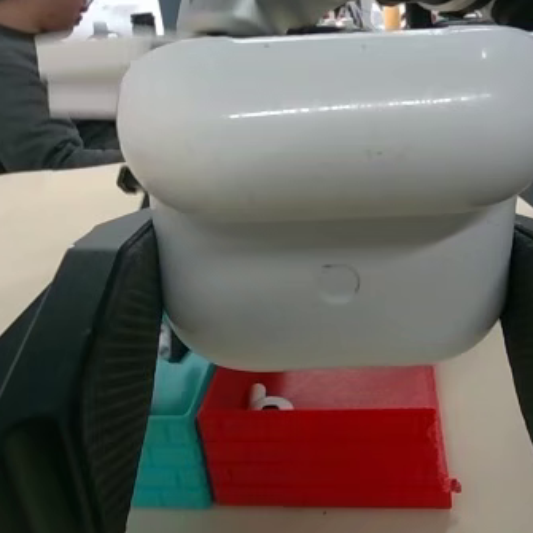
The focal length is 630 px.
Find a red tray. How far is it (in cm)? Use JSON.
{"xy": [306, 462], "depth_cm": 21.7}
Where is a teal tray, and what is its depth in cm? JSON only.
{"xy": [172, 481], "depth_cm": 22.7}
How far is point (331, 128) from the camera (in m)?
0.07
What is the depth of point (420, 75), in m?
0.08
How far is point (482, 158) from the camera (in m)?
0.07
